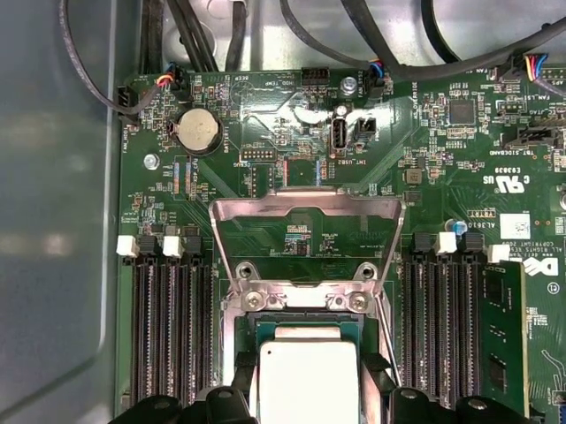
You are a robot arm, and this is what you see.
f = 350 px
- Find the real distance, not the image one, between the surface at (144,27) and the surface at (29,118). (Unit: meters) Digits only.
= 0.098
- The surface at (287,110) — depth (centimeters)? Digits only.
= 16.6
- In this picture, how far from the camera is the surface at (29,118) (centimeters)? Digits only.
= 11.8
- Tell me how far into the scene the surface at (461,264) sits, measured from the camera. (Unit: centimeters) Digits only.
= 15.0
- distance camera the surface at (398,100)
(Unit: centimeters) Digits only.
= 16.3
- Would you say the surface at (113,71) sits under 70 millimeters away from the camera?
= no
